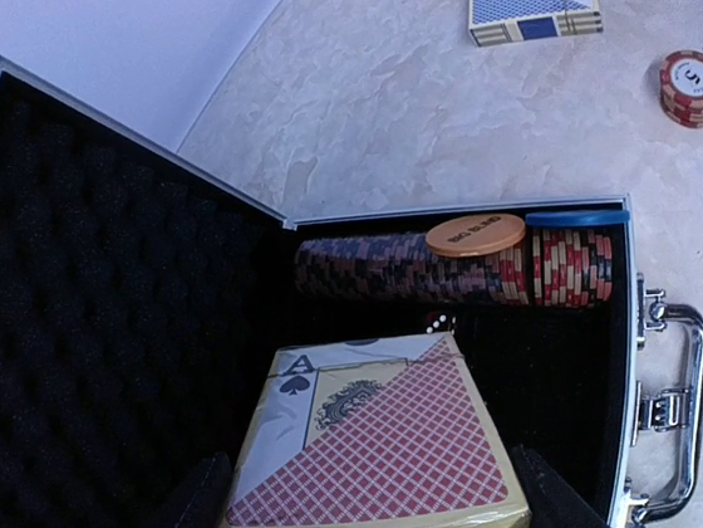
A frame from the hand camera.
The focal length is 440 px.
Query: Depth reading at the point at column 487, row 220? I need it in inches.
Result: 8.4 in
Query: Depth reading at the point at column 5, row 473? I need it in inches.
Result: 4.7 in
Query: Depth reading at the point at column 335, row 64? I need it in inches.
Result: 13.9 in
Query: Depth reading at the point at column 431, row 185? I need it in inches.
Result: 10.9 in
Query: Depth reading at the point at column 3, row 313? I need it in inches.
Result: 4.9 in
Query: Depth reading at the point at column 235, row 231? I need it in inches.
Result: 10.3 in
